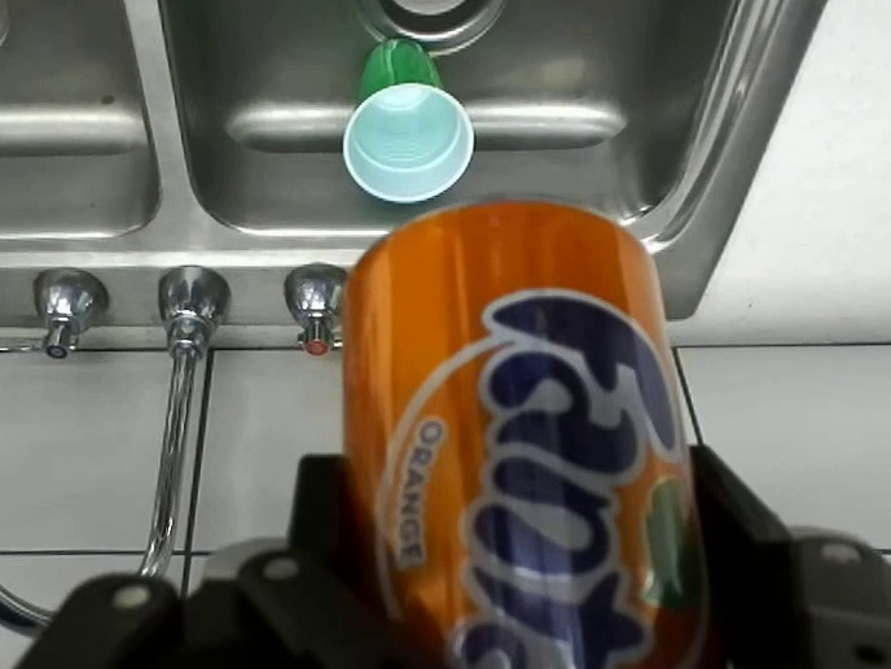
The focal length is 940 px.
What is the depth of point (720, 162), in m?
0.67
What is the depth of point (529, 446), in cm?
13.0
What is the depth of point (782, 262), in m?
0.76
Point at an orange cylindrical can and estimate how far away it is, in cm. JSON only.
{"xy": [514, 432], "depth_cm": 13.2}
